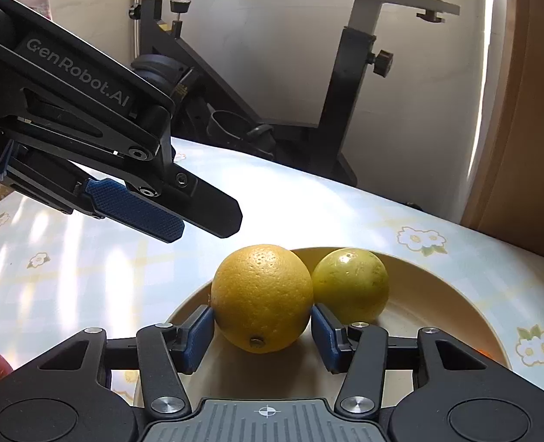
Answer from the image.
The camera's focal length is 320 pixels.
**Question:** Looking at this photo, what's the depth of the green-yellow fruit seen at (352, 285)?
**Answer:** Measured from the camera, the green-yellow fruit seen at (352, 285) is 17.0 centimetres away.

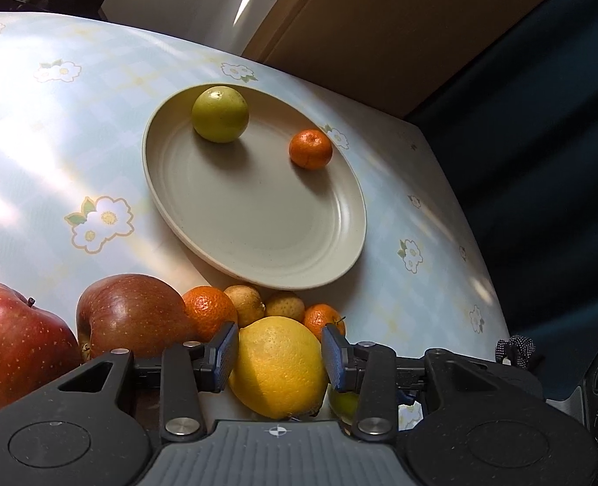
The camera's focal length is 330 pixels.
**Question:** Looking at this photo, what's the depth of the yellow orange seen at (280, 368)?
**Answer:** Measured from the camera, the yellow orange seen at (280, 368) is 14.5 centimetres away.

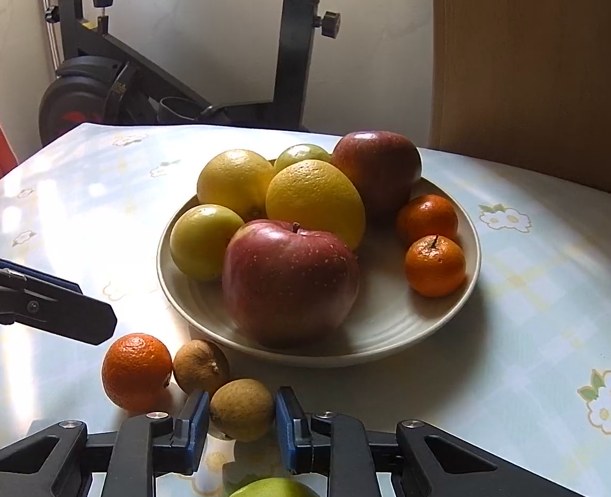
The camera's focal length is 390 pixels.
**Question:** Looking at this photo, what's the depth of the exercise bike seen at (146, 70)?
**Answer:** Measured from the camera, the exercise bike seen at (146, 70) is 82.0 centimetres away.

